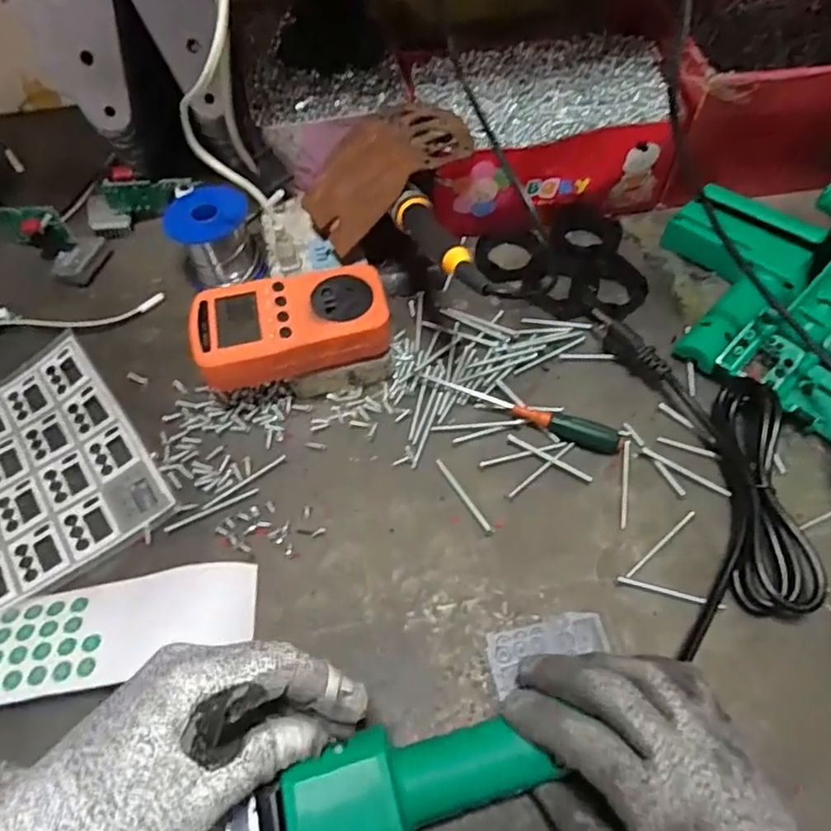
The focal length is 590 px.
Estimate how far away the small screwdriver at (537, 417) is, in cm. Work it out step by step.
Opposite edges: (424, 378), (621, 444)
Physical size across the view ≈ 14.4 cm
Apparent size = √((621 - 424)² + (444 - 378)²) = 208 px
Depth = focal length · physical size / apparent size = 590 · 14.4 / 208 = 40.8 cm
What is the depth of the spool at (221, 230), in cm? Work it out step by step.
Opposite edges: (195, 186), (231, 284)
Physical size across the view ≈ 8.5 cm
Apparent size = √((231 - 195)² + (284 - 186)²) = 104 px
Depth = focal length · physical size / apparent size = 590 · 8.5 / 104 = 48.2 cm
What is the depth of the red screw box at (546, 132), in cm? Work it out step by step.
Opposite edges: (411, 90), (661, 59)
Physical size across the view ≈ 22.1 cm
Apparent size = √((661 - 411)² + (90 - 59)²) = 252 px
Depth = focal length · physical size / apparent size = 590 · 22.1 / 252 = 51.7 cm
